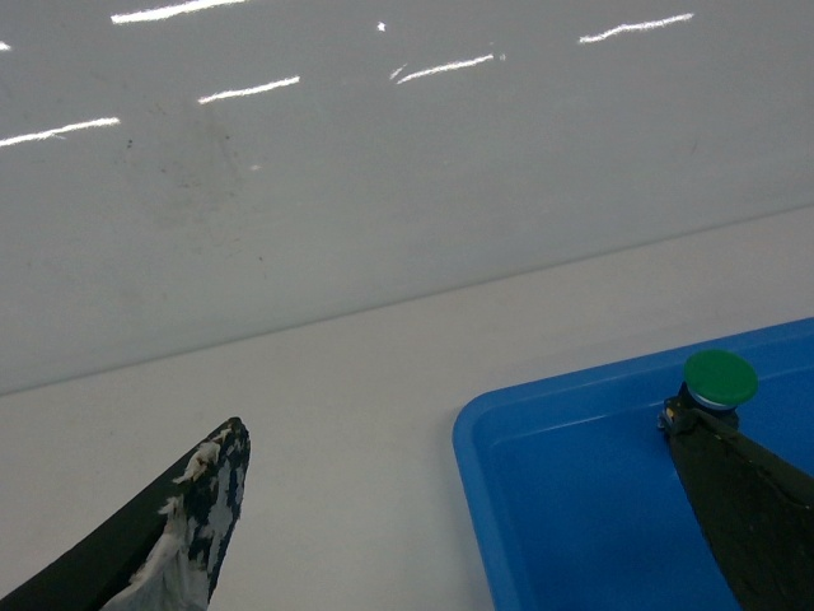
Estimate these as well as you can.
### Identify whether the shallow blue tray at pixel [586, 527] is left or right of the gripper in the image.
Right

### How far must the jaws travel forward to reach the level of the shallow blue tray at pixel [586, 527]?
5.2 inches

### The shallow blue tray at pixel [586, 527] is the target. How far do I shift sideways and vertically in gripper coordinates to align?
Right by 3.8 inches, down by 7.9 inches

